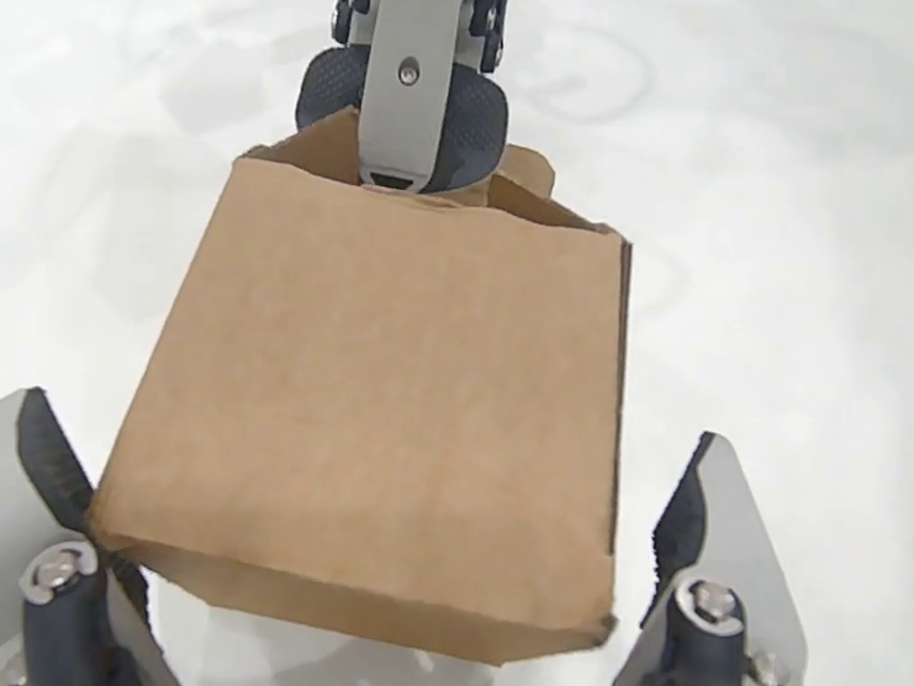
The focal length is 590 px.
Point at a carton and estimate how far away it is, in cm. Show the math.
Location: (394, 332)
Endpoints: (159, 338), (616, 483)
Size in the image = √((616 - 159)² + (483 - 338)²) = 479 px
Physical size ≈ 7.9 cm
Depth = focal length × physical size / size in the image = 590 × 7.9 / 479 = 9.7 cm
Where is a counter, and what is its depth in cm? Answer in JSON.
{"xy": [876, 243], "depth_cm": 23.4}
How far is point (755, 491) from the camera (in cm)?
18.4
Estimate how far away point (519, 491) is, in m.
0.091
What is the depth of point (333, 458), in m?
0.090
